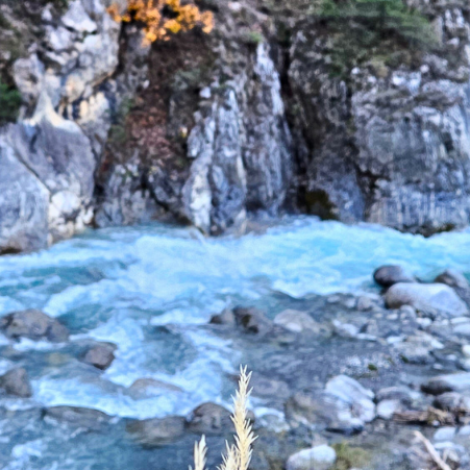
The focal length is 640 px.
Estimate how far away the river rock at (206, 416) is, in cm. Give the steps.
Opposite edges: (186, 422), (232, 422)
Actual size ≈ 38.6 cm
Size in pixels = 232 - 186 = 46 px
Depth = focal length · actual size / size in pixels = 640 · 38.6 / 46 = 537.0 cm
